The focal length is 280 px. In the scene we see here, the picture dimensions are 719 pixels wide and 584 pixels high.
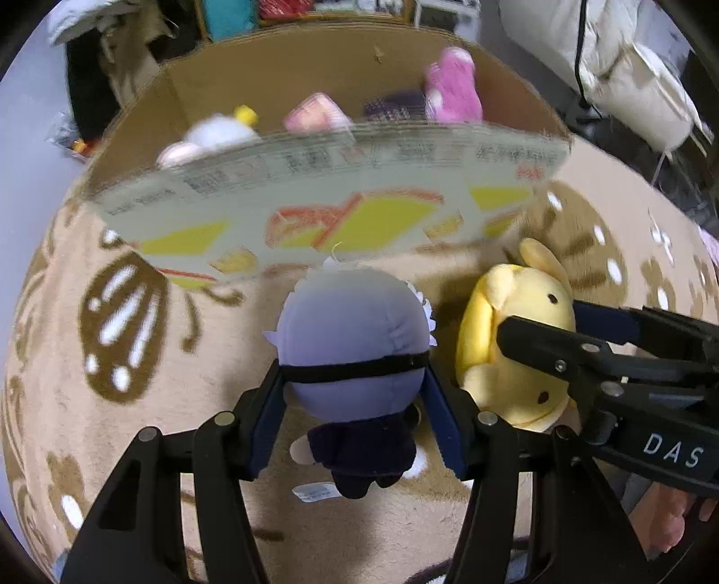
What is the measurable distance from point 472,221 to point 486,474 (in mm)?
145

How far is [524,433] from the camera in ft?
0.21

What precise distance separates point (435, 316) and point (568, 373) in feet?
0.32

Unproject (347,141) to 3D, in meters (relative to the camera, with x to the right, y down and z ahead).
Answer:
(-0.003, -0.052, 0.086)

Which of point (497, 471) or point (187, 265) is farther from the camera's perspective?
point (187, 265)

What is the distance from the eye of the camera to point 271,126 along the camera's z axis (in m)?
0.20

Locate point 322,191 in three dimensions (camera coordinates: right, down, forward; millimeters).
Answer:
(-14, -42, 109)

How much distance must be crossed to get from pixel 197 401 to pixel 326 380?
3.98 inches

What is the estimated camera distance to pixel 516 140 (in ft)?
0.31

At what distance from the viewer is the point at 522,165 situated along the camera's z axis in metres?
0.11

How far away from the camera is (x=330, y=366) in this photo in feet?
0.30

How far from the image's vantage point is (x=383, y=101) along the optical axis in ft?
0.46

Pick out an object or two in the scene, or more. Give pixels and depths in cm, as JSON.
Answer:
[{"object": "beige rug", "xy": [135, 404], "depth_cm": 12.9}, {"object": "purple plush doll", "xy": [350, 332], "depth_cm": 9.3}, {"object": "yellow plush dog", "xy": [525, 298], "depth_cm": 10.9}, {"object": "pink plush toy", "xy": [452, 90], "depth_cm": 13.4}, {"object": "cardboard box", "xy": [323, 210], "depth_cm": 12.2}]

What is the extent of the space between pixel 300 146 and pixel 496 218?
0.13 metres

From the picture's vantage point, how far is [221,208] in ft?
0.33

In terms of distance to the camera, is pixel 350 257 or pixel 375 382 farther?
pixel 350 257

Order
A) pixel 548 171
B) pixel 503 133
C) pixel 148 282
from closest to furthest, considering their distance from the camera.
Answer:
pixel 503 133 < pixel 548 171 < pixel 148 282

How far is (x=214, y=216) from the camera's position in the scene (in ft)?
0.34
